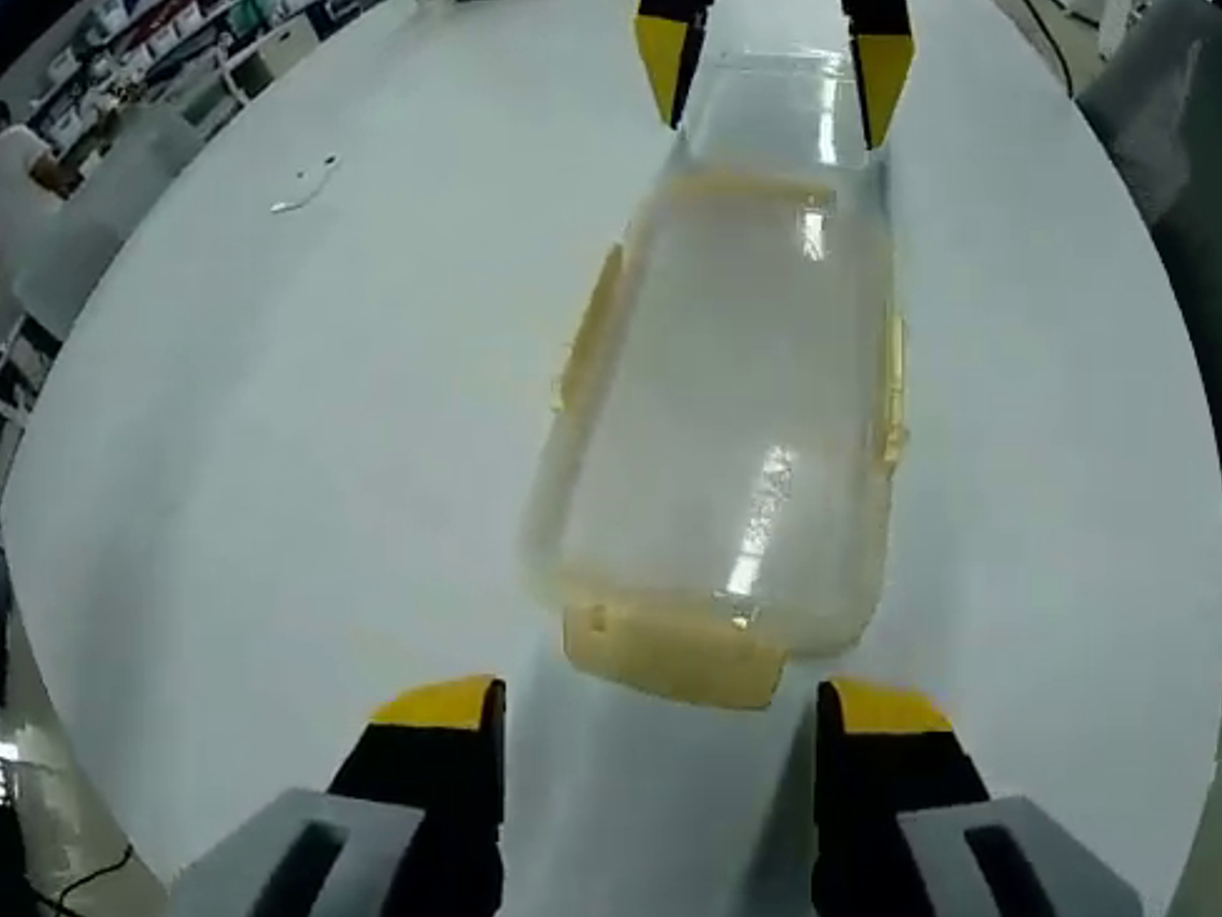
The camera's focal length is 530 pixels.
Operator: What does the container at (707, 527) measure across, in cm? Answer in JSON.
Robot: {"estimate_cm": 12.0}
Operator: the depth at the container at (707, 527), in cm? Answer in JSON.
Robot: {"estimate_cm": 16.0}
